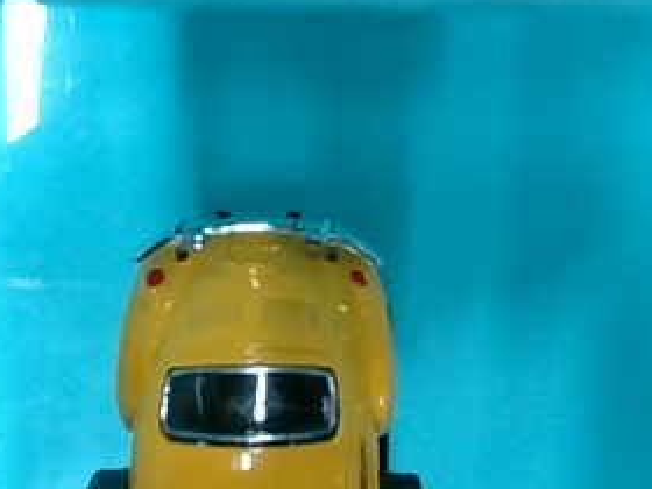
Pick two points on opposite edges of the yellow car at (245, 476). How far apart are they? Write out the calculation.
True span ≈ 3.7 cm
Edges: (131, 476), (378, 476)
Span in pixels = 378 - 131 = 247 px
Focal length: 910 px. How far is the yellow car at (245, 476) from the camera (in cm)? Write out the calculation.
Depth = focal length × true span / span in pixels = 910 × 3.7 / 247 = 13.6 cm
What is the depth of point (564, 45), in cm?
20.9
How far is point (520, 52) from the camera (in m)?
0.208
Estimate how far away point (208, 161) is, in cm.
20.4
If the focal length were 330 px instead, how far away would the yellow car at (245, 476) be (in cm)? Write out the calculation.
Depth = focal length × true span / span in pixels = 330 × 3.7 / 247 = 4.9 cm
